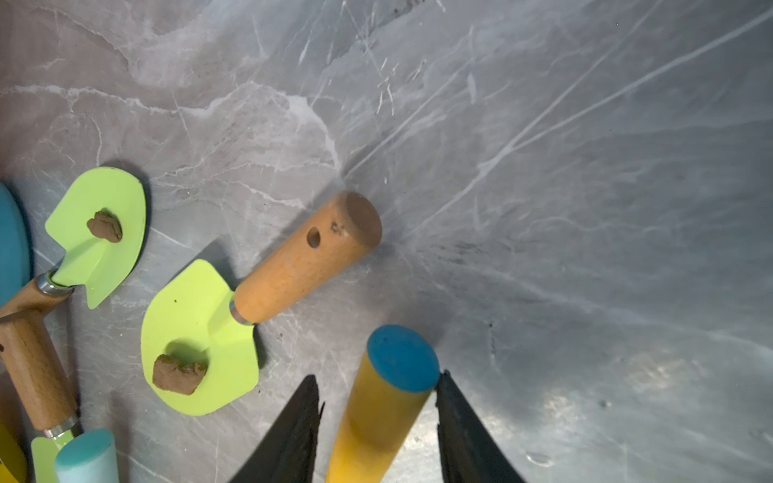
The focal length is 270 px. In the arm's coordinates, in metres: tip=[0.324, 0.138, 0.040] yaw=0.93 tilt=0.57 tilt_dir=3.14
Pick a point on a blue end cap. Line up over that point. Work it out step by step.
Blue end cap: pixel (402, 360)
Going straight down, the gripper lands at: (380, 390)
Error right in the image ~ 0.009 m
Error up in the image ~ 0.014 m
Image right, in the arm's axes = (cos(yaw), sin(yaw)) = (cos(0.93), sin(0.93)) = (0.598, 0.802)
Image up, in the arm's axes = (-sin(yaw), cos(yaw)) = (-0.802, 0.598)
Move = error right * image right + error up * image up = 0.009 * (0.598, 0.802) + 0.014 * (-0.802, 0.598) = (-0.006, 0.016) m
New position = tip + move = (0.324, 0.138) + (-0.006, 0.016) = (0.318, 0.154) m
Length of the move = sqrt((-0.006)**2 + 0.016**2) = 0.017 m
Lined up already (within 0.02 m)? 0.017 < 0.02, so yes
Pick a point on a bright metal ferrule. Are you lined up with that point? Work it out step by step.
Bright metal ferrule: pixel (239, 318)
Going straight down, the gripper lands at: (380, 390)
Error right in the image ~ -0.075 m
Error up in the image ~ 0.014 m
Image right, in the arm's axes = (cos(yaw), sin(yaw)) = (cos(0.93), sin(0.93)) = (0.598, 0.802)
Image up, in the arm's axes = (-sin(yaw), cos(yaw)) = (-0.802, 0.598)
Move = error right * image right + error up * image up = -0.075 * (0.598, 0.802) + 0.014 * (-0.802, 0.598) = (-0.056, -0.052) m
New position = tip + move = (0.324, 0.138) + (-0.056, -0.052) = (0.268, 0.086) m
Length of the move = sqrt((-0.056)**2 + (-0.052)**2) = 0.076 m
Lined up (within 0.02 m)? 0.076 >= 0.02, so no
